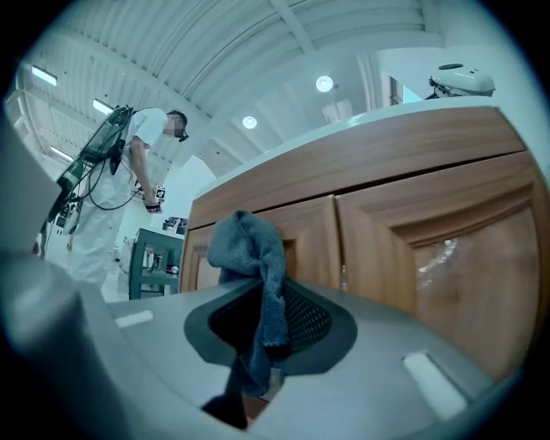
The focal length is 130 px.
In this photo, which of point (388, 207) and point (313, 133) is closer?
point (388, 207)

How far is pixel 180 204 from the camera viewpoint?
2.991 meters

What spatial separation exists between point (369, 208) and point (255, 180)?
13.5 cm

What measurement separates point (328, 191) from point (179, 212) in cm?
378.1

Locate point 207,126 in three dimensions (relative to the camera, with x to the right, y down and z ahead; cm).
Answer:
(-119.7, -156.4, 185.7)

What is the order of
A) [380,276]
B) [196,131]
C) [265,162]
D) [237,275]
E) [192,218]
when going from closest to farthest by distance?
[380,276] → [237,275] → [265,162] → [192,218] → [196,131]

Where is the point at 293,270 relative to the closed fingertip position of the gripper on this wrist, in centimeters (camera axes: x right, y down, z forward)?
(2.2, -0.5, 0.2)

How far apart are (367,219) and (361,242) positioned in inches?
0.73

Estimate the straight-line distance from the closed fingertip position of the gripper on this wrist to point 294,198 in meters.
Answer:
0.078

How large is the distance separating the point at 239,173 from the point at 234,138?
710.4 cm

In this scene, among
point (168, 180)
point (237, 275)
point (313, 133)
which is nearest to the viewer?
point (237, 275)

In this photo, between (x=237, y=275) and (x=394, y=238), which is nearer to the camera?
(x=394, y=238)

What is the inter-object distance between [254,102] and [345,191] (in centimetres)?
218.0

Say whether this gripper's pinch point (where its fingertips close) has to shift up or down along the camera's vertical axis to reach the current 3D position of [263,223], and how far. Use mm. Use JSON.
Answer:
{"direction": "up", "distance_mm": 47}

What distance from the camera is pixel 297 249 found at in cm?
11.2

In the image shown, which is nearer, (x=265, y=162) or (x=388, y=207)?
(x=388, y=207)

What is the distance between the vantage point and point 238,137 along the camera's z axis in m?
5.817

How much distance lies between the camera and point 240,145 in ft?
20.799

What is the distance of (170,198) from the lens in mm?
2652

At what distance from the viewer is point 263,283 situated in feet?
0.304

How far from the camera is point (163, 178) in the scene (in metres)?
3.149

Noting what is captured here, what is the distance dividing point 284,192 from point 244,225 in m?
0.056

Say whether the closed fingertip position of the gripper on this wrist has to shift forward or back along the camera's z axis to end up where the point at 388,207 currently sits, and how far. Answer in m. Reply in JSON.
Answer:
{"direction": "back", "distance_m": 0.026}

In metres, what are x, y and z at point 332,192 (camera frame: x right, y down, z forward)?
(0.050, -0.021, 0.110)

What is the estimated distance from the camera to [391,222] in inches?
3.05

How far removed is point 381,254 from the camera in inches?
3.01

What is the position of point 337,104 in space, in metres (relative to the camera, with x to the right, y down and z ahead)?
(2.147, -3.906, 3.454)
